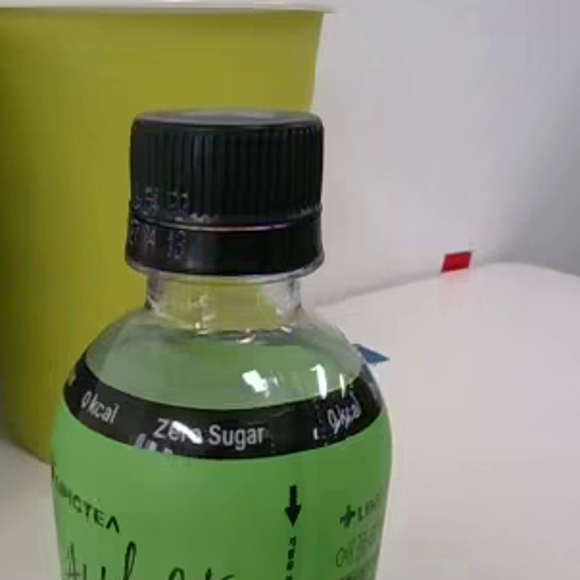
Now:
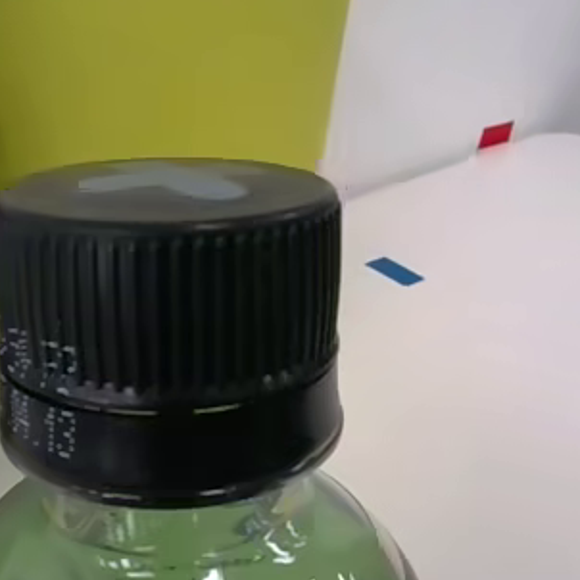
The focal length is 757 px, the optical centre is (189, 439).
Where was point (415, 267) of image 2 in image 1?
[383, 351]
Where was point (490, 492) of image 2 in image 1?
[443, 507]
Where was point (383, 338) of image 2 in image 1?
hidden
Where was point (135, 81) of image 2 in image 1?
hidden
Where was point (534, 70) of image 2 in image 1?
[487, 208]
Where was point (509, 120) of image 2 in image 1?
[468, 249]
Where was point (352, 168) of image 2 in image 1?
[330, 277]
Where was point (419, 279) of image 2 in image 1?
[385, 359]
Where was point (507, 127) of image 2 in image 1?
[467, 255]
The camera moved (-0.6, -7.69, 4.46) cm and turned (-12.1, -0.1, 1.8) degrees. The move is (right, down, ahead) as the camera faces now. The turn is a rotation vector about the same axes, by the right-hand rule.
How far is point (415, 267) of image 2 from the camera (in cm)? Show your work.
In image 1: (383, 351)
Lens distortion: small
Without the rotation = (383, 351) rotated by (12.1, 0.1, -1.8) degrees = (389, 176)
Disparity in y = 176 − 267 = -91 px
Pixels from centre = 176 − 439 = -263 px
Depth = (focal length × move down − pixels from centre × move ahead) ÷ disparity = (757 × (-7.69) − (-263) × 4.46) ÷ (-91) = (-5821.33 − (-1172.98)) ÷ (-91) = -4648.35 ÷ (-91) = 51.1 cm
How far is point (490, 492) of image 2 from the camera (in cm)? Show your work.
In image 1: (443, 507)
Lens distortion: small
Without the rotation = (443, 507) rotated by (12.1, 0.1, -1.8) degrees = (445, 338)
Disparity in y = 338 − 492 = -154 px
Pixels from centre = 338 − 439 = -101 px
Depth = (focal length × move down − pixels from centre × move ahead) ÷ disparity = (757 × (-7.69) − (-101) × 4.46) ÷ (-154) = (-5821.33 − (-450.46)) ÷ (-154) = -5370.87 ÷ (-154) = 34.9 cm
